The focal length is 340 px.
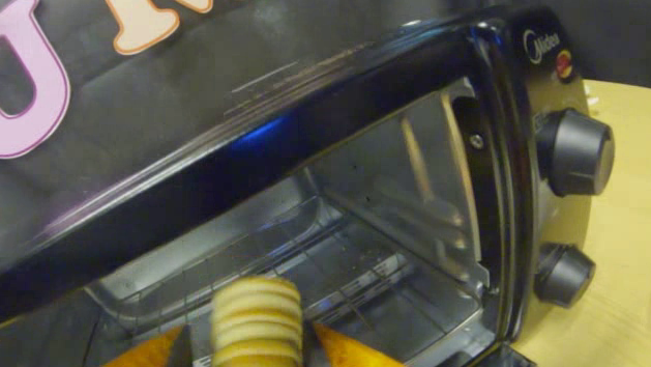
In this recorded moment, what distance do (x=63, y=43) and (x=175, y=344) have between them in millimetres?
574

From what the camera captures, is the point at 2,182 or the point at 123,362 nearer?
the point at 123,362

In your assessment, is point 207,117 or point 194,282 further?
point 207,117

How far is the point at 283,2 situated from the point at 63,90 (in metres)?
0.41

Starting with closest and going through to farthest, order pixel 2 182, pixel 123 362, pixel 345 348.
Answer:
1. pixel 123 362
2. pixel 345 348
3. pixel 2 182

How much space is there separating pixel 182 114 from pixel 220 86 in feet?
0.27

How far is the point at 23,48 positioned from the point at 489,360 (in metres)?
0.73

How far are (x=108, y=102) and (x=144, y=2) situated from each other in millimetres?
205

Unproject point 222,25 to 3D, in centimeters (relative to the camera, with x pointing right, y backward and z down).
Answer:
(-15.6, -48.5, -30.3)

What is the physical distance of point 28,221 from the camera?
0.46m

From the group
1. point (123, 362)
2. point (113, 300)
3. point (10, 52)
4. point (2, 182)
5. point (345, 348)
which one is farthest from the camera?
point (2, 182)

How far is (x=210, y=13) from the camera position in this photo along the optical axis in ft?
1.54

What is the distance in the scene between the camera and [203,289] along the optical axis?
0.25 m

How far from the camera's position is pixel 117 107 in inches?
18.24

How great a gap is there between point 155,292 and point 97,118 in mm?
387

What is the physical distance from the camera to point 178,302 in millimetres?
241

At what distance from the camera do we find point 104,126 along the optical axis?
0.47 meters

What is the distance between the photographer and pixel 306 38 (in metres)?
0.55

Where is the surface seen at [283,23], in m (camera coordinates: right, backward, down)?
(-0.060, -0.524, -0.318)

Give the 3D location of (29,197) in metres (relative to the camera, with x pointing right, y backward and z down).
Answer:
(-0.536, -0.447, 0.024)

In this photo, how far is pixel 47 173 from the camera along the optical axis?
0.45 m

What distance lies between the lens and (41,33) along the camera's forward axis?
367 mm

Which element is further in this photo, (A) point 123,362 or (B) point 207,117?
(B) point 207,117
